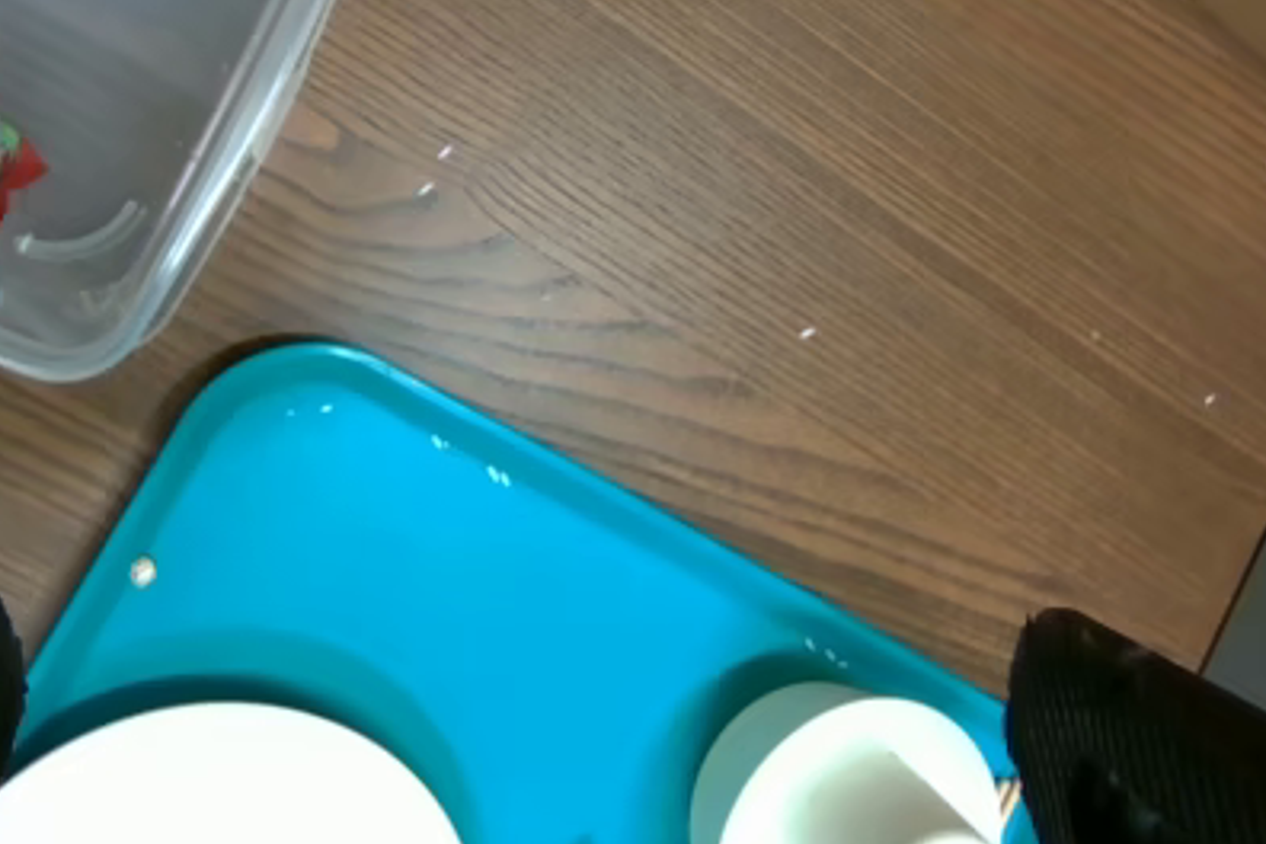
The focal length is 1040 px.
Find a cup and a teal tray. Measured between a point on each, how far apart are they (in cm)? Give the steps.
Cup: pixel (845, 772), depth ~ 36.2 cm
Teal tray: pixel (420, 583), depth ~ 37.1 cm
Difference across the image ~ 16.3 cm
Depth difference = 37.1 - 36.2 = 0.9 cm
Distance = sqrt(difference across the image**2 + depth difference**2) = sqrt(16.3**2 + 0.9**2) = 16.3 cm
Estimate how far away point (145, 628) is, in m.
0.345
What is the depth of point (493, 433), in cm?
36.8
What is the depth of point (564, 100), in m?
0.383
